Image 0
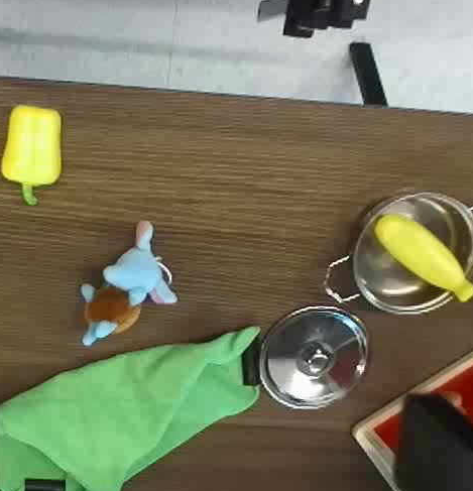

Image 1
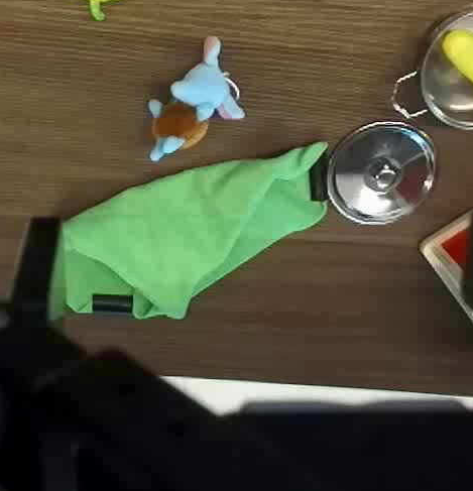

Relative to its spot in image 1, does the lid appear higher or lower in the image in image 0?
Lower.

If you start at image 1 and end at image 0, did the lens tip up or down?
Up.

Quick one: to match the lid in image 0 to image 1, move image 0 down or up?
Up.

